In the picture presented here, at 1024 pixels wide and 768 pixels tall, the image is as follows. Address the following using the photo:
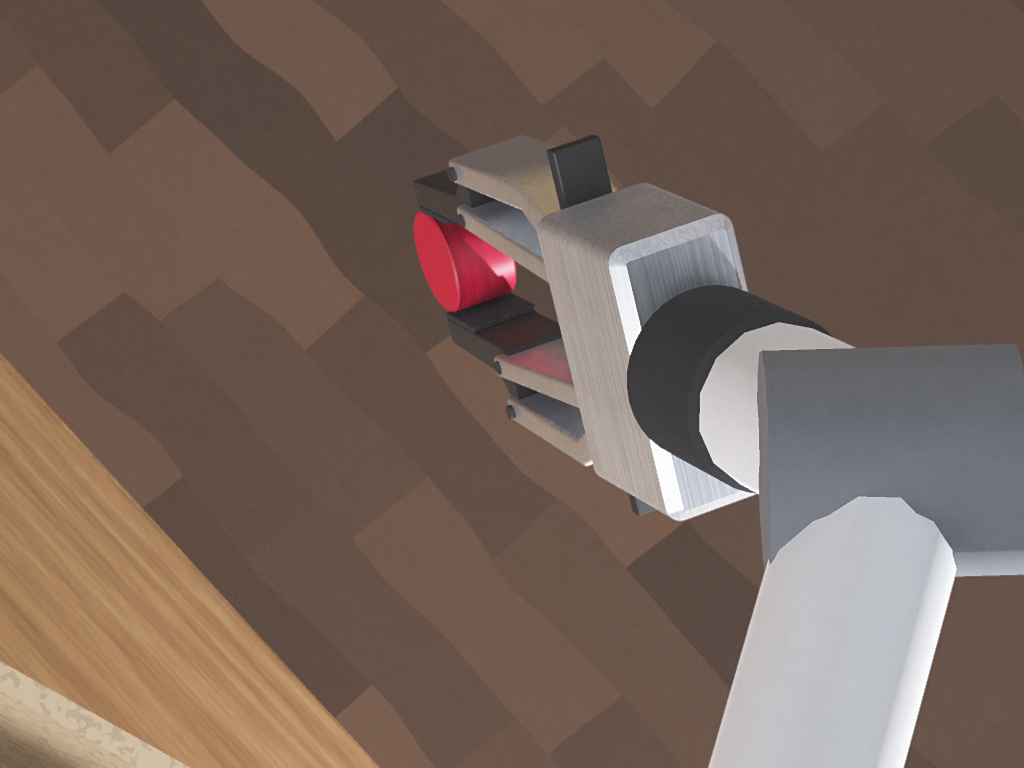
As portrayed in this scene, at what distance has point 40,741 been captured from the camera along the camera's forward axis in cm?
154.2

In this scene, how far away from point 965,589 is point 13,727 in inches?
42.79

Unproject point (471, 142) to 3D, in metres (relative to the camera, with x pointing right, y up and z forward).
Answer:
(-0.024, 0.142, 2.618)

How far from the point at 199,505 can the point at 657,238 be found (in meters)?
1.35

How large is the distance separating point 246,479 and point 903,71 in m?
0.46

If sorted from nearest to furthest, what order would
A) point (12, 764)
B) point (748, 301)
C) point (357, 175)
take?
point (748, 301), point (12, 764), point (357, 175)

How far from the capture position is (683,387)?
1201 millimetres

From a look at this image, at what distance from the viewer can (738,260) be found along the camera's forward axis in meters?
1.25

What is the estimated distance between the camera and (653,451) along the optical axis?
125.1 centimetres

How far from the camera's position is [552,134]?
2.62 meters

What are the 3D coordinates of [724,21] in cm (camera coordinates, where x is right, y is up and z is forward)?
(12.6, 21.5, 263.6)

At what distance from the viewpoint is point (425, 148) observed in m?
2.62

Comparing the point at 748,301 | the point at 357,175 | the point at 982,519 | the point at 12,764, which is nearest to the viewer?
the point at 982,519

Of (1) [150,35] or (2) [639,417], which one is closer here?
(2) [639,417]

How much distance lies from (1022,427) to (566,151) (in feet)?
0.72

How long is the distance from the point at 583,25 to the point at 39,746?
1.15 m

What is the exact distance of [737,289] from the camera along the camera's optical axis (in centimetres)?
123.8

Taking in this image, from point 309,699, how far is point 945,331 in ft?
3.17

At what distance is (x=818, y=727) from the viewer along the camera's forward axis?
1.09 meters

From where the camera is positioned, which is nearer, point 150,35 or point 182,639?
point 182,639

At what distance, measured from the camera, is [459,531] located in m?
2.56

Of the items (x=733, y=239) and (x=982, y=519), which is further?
(x=733, y=239)

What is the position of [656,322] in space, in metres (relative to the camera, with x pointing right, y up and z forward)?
(0.040, 0.017, 1.230)
